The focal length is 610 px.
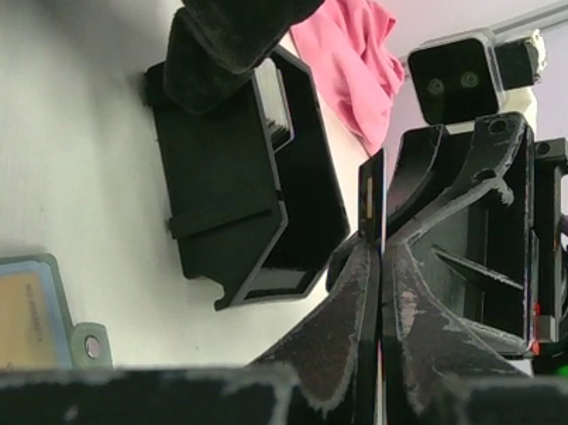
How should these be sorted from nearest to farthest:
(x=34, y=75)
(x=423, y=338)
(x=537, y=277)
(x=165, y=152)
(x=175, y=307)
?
1. (x=423, y=338)
2. (x=537, y=277)
3. (x=34, y=75)
4. (x=175, y=307)
5. (x=165, y=152)

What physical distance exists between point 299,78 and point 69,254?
22.6 centimetres

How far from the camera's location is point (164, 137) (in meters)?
0.415

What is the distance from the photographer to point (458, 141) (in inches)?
10.39

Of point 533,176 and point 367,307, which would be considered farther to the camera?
point 533,176

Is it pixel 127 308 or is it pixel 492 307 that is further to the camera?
pixel 127 308

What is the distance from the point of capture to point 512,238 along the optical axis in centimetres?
22.9

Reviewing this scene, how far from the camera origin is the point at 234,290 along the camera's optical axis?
0.377m

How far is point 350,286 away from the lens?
11.2cm

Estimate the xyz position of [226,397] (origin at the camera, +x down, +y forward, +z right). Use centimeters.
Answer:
(1.0, 3.4, -0.3)

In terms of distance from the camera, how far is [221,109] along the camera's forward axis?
388 mm

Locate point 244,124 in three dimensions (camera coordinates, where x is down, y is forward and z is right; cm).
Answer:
(-5.4, 37.9, -2.2)

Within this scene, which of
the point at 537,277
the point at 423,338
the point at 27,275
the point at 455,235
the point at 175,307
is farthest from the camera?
the point at 175,307

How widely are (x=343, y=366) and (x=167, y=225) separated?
1.092 feet

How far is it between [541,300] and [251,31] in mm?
176

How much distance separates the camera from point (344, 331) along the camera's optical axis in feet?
0.298

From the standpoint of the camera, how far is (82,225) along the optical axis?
0.334 metres

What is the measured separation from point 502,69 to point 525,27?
71.2cm

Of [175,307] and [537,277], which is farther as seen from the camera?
[175,307]

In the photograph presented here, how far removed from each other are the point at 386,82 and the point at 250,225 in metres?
0.523

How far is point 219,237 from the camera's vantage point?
0.385 metres

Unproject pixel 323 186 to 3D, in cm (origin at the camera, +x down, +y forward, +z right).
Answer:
(-2.0, 47.1, 3.2)

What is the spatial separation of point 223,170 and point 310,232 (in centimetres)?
11.1
